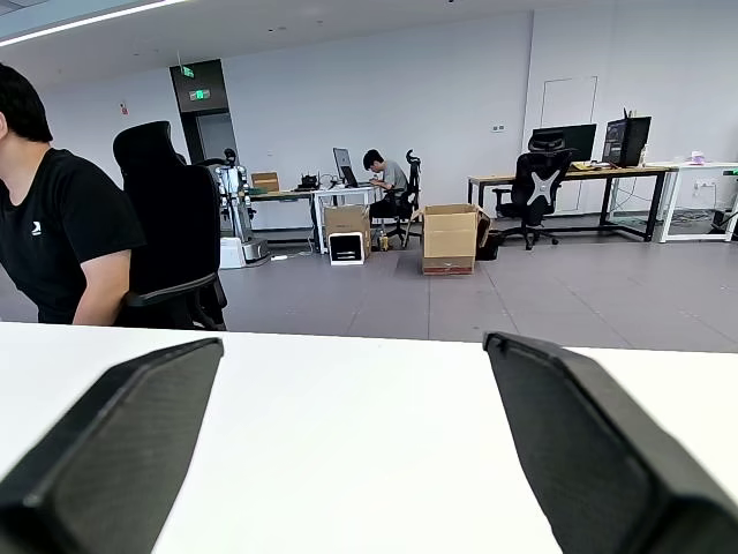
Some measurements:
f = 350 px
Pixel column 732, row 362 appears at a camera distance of 12.7 inches.
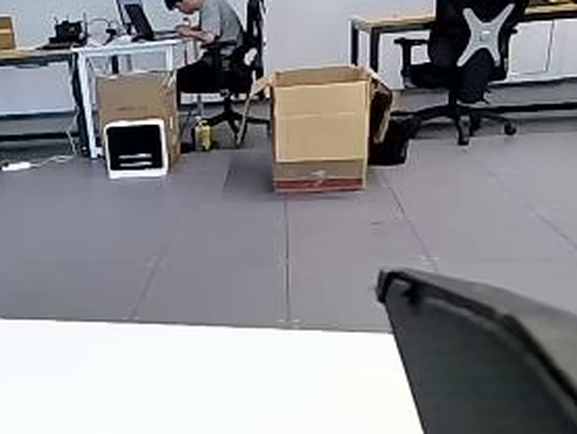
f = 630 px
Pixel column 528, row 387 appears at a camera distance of 2.8 inches.
